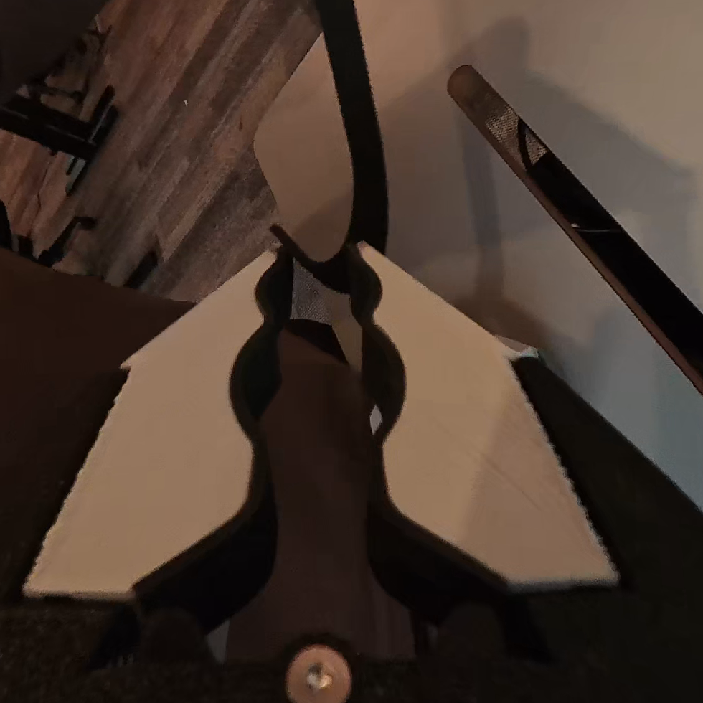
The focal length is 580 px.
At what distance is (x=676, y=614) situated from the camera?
0.065 m

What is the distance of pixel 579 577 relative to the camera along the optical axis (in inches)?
2.68

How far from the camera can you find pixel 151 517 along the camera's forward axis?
0.071 metres

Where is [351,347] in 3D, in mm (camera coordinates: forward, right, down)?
(389, -2, -4)

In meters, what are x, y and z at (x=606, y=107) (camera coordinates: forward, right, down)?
(0.290, 0.127, -0.124)

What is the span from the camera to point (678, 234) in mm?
260

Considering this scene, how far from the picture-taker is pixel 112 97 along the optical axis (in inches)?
110.12

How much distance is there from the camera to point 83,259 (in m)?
2.725

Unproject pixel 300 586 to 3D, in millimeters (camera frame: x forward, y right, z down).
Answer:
(293, -27, 114)

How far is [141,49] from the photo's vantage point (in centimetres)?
264.4

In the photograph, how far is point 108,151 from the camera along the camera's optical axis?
2724 mm

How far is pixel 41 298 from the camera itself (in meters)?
0.281
